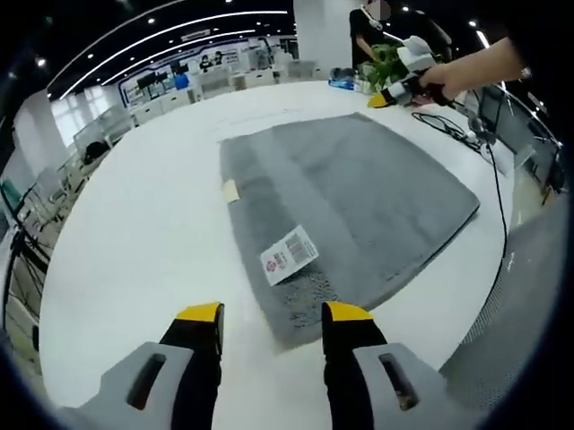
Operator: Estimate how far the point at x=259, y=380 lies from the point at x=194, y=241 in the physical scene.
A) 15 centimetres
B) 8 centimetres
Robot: A
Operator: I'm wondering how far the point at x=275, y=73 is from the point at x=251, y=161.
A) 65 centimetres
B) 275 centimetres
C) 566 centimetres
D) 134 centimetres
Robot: B
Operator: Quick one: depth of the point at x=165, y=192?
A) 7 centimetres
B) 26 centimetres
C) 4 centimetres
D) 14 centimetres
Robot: B
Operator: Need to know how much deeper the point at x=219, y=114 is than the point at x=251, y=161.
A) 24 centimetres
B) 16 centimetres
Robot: A
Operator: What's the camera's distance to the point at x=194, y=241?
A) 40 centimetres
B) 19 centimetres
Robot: B
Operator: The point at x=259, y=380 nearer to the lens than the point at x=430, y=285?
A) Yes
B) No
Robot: A
